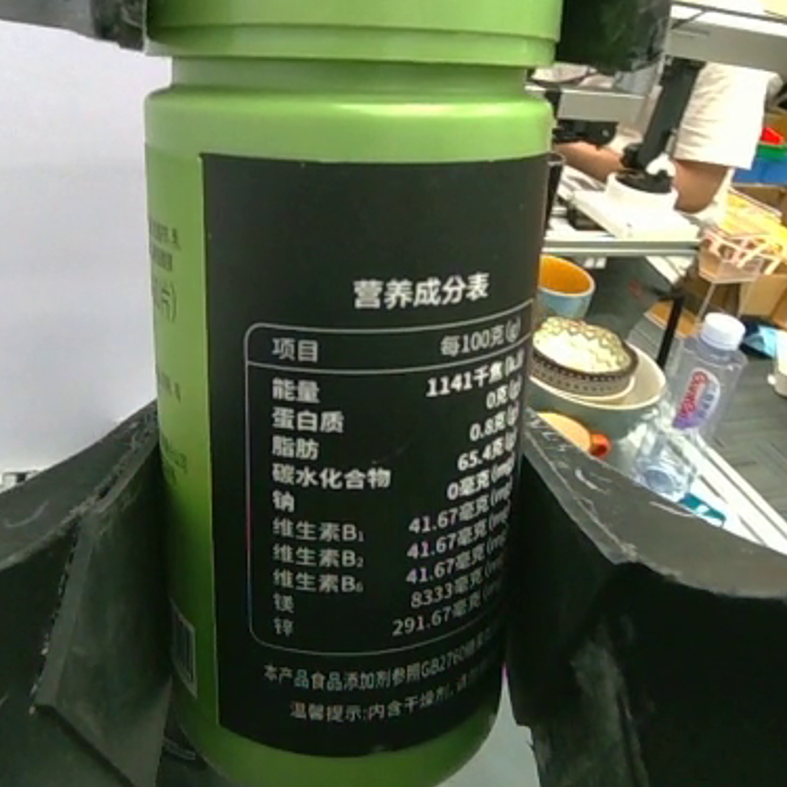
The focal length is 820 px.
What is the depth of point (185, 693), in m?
0.110
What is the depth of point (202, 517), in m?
0.100
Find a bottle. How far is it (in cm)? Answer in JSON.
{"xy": [353, 13], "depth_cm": 8.0}
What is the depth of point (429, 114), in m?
0.084
